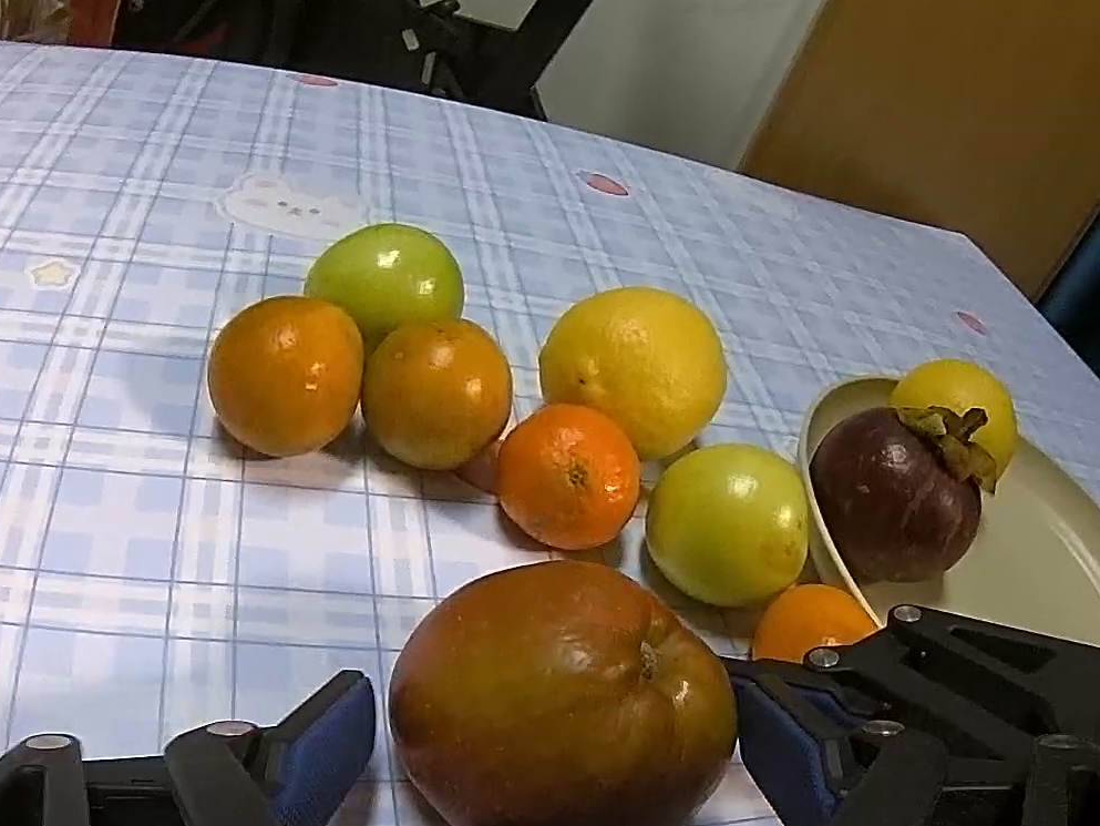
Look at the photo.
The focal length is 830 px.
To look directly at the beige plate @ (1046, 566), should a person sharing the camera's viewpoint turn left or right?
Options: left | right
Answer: right
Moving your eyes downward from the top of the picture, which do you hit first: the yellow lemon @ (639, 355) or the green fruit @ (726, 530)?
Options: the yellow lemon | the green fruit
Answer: the yellow lemon
